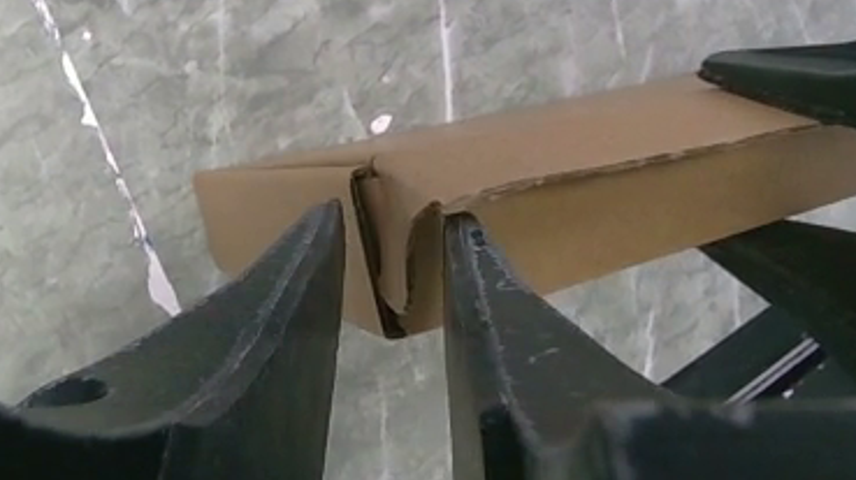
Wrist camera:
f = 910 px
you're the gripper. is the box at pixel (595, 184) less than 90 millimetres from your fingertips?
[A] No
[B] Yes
B
